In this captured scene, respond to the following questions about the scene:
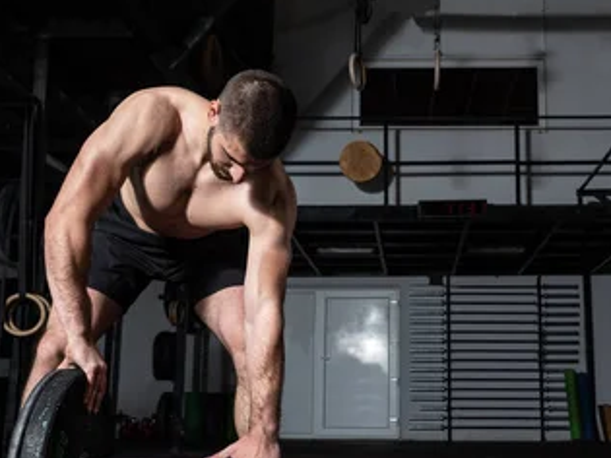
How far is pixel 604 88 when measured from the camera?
5.70 meters

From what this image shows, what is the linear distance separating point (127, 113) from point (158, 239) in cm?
30

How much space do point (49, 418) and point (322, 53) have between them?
209 inches

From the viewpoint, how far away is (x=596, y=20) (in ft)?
19.1

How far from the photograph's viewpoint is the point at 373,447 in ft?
15.8

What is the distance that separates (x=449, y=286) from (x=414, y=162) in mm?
1103

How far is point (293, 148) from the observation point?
234 inches

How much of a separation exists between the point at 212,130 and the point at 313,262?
14.6 ft

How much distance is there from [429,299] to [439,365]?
56 cm

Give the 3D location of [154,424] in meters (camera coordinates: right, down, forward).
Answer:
(-1.16, 1.52, 5.81)

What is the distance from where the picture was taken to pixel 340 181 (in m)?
5.74

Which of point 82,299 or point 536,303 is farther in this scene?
point 536,303

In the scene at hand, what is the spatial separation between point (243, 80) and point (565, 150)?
16.0 feet

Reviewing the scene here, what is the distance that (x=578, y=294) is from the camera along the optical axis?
5.78 meters

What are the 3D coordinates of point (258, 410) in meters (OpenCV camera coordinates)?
(-0.08, 0.32, 1.30)

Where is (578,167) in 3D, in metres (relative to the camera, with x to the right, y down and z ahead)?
(2.13, -0.48, 5.50)

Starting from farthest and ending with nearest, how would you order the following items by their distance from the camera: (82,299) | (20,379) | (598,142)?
(598,142) → (20,379) → (82,299)

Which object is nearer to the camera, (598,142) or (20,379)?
(20,379)

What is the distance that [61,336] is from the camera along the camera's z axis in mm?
1522

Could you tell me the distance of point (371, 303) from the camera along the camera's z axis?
20.1 feet

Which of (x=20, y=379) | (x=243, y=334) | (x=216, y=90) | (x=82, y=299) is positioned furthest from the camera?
(x=216, y=90)

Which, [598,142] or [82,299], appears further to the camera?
[598,142]

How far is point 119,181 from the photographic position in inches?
53.2
